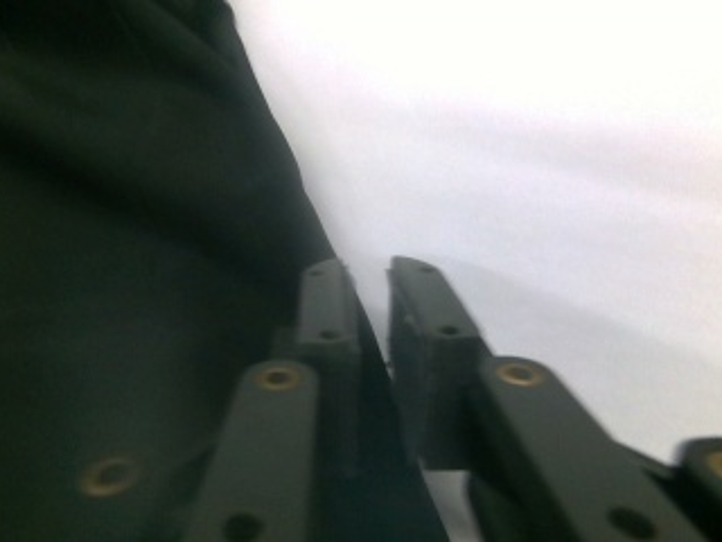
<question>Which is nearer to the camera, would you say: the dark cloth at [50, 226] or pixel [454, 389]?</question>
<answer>Pixel [454, 389] is closest.</answer>
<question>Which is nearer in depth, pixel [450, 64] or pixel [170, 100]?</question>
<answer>Pretty sure it's pixel [450, 64].</answer>
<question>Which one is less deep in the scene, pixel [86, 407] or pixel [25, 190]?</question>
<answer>Pixel [86, 407] is in front.</answer>
